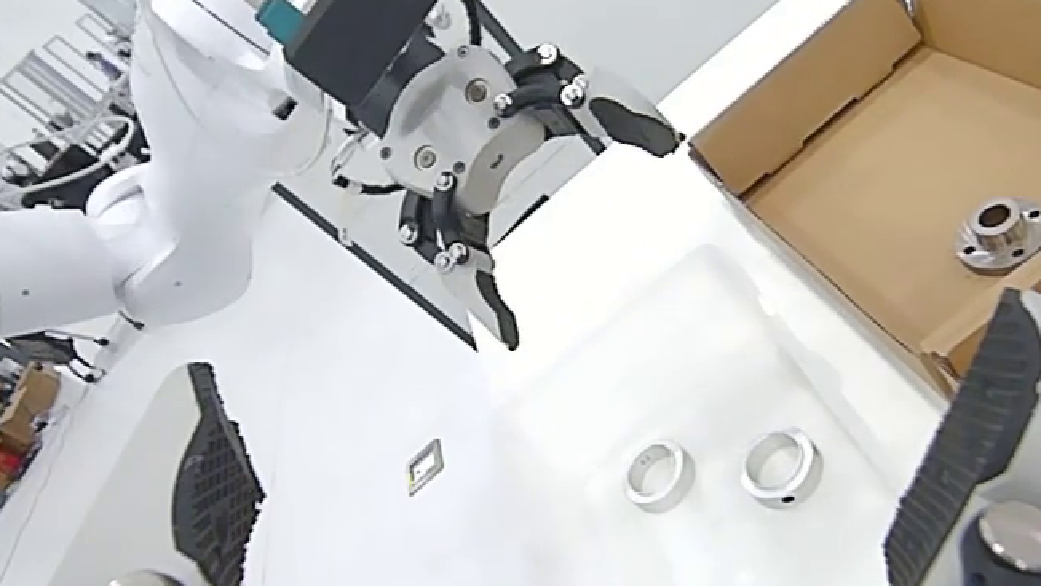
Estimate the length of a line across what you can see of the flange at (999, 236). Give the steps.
Actual size ≈ 5.9 cm
Opposite edges: (963, 263), (1040, 206)
Size in the image = √((1040 - 963)² + (263 - 206)²) = 96 px
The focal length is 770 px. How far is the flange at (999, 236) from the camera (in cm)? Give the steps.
Depth = focal length · actual size / size in the image = 770 · 5.9 / 96 = 47.3 cm
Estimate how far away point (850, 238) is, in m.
0.547
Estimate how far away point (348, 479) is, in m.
2.164
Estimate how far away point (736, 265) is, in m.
0.604
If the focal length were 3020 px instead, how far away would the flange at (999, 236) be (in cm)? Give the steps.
Depth = focal length · actual size / size in the image = 3020 · 5.9 / 96 = 185.6 cm
